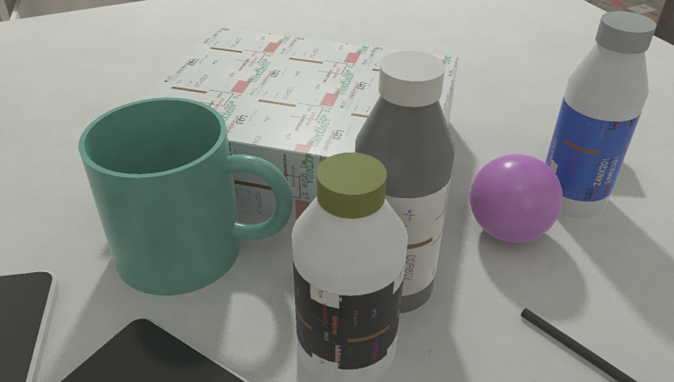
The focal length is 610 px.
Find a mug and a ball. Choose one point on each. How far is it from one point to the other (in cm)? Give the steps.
Mug: at (177, 206), depth ≈ 32.0 cm
Ball: at (516, 197), depth ≈ 36.0 cm
Offset across the image ≈ 19.0 cm
Depth offset = 36.0 - 32.0 = 4.0 cm
Straight-line distance = √(offset across the image² + depth offset²) = √(19.0² + 4.0²) = 19.4 cm
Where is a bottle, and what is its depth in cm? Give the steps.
Location: (348, 272)
Opposite edges: (293, 267), (404, 267)
Apparent size = 404 - 293 = 111 px
Real size ≈ 5.1 cm
Depth = focal length · real size / apparent size = 610 · 5.1 / 111 = 28.0 cm
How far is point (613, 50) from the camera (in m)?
0.35
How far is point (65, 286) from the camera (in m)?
0.36
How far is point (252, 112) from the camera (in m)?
0.41
